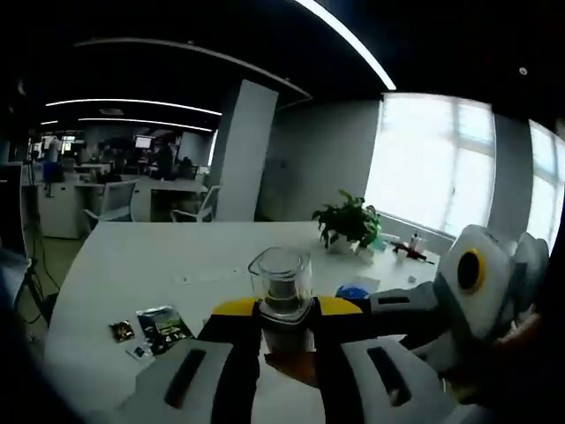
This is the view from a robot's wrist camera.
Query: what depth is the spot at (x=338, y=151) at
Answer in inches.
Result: 109.5 in.
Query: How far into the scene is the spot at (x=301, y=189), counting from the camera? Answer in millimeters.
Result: 3351 mm.
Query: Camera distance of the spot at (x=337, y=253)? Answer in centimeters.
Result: 103.7 cm.
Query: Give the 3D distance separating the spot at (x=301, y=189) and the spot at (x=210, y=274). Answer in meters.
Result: 2.872 m.
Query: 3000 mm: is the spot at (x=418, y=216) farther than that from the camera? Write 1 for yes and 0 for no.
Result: 0
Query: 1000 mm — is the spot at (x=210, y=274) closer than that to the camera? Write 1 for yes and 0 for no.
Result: 1
